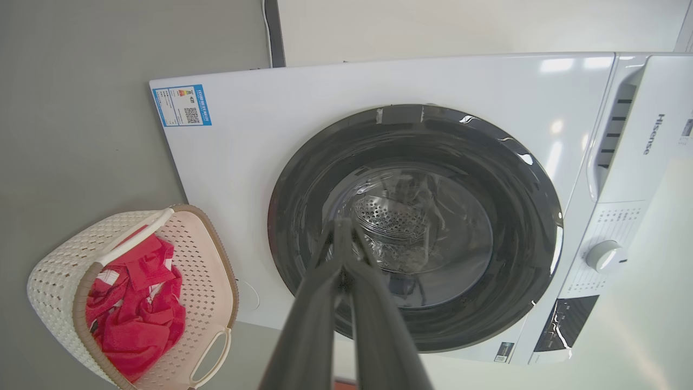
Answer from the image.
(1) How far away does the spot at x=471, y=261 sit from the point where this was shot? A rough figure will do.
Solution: 50 cm
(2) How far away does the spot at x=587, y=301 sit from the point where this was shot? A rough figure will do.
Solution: 48 cm
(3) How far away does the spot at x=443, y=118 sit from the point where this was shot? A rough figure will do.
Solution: 39 cm
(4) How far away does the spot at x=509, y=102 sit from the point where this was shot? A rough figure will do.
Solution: 39 cm
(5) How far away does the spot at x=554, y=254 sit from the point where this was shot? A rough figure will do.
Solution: 40 cm
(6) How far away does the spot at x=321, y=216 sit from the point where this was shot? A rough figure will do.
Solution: 54 cm
